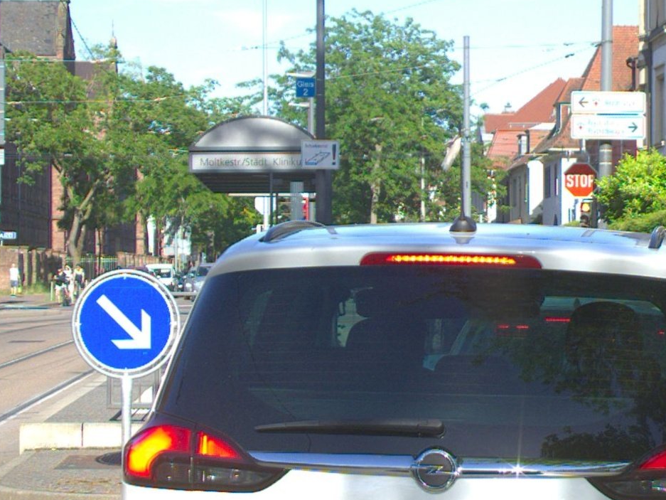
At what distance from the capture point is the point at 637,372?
5865 mm

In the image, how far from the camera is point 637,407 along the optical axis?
584 cm

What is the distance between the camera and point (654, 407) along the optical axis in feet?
19.1

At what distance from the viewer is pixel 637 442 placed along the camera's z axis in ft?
19.3

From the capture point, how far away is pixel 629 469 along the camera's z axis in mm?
5793

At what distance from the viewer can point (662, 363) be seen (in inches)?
232

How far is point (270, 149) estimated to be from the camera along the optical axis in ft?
103

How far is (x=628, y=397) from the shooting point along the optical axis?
585cm

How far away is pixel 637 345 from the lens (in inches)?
230
